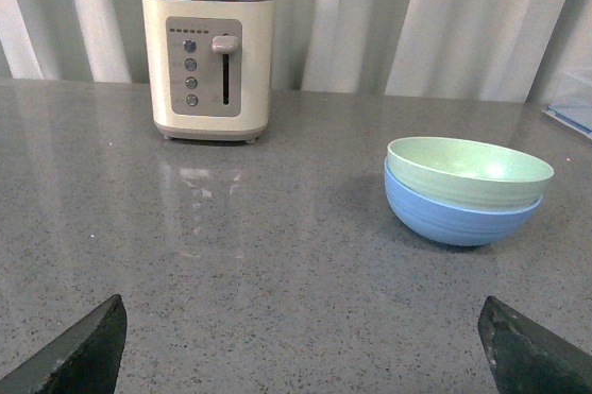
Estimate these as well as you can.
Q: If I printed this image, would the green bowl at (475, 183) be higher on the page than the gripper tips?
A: yes
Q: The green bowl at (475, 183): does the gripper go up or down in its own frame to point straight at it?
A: down
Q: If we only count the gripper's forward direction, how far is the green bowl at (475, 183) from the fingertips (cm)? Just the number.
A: 21.3
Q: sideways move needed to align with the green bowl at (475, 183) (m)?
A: 0.155 right
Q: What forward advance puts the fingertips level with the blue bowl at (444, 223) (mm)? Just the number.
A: 221
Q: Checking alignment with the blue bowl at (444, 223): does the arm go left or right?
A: right
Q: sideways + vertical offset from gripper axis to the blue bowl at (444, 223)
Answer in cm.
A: 14.3 right / 10.5 down
